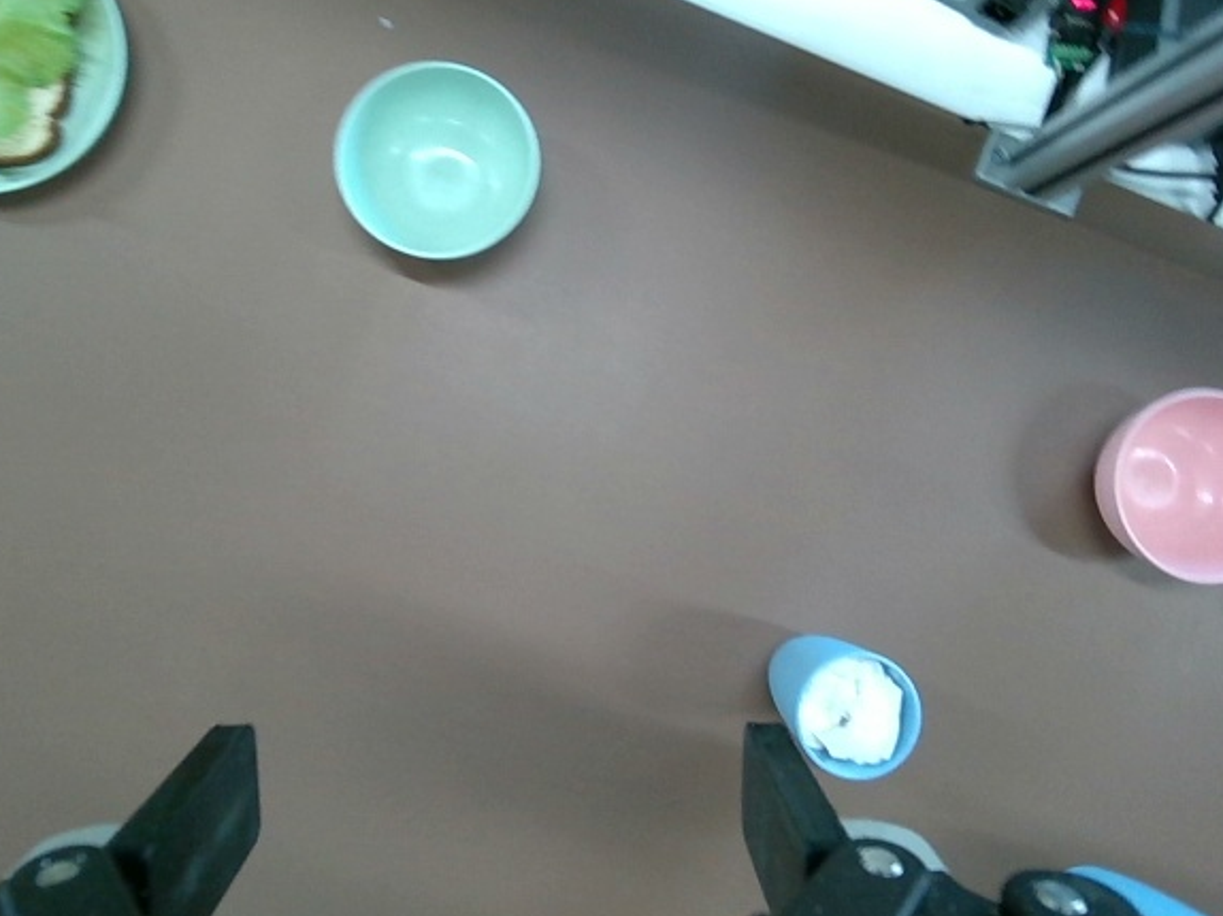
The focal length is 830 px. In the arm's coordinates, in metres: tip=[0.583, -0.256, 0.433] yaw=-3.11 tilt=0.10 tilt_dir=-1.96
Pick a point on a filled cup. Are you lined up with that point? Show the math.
Filled cup: pixel (846, 706)
Spot straight below the gripper: (519, 513)
Offset right in the image ≈ 0.215 m
Offset up in the image ≈ -0.126 m
Image right, in the arm's axes = (cos(yaw), sin(yaw)) = (cos(-3.11), sin(-3.11)) = (-1.000, -0.032)
Image up, in the arm's axes = (-sin(yaw), cos(yaw)) = (0.032, -1.000)
Move = offset right · image right + offset up · image up = 0.215 · (-1.000, -0.032) + (-0.126) · (0.032, -1.000) = (-0.219, 0.119) m
New position = tip + move = (0.583, -0.256) + (-0.219, 0.119) = (0.364, -0.137) m
Length of the move = √((-0.219)² + 0.119²) = 0.249 m
Lined up (within 0.02 m)? 0.249 ≥ 0.02, so no
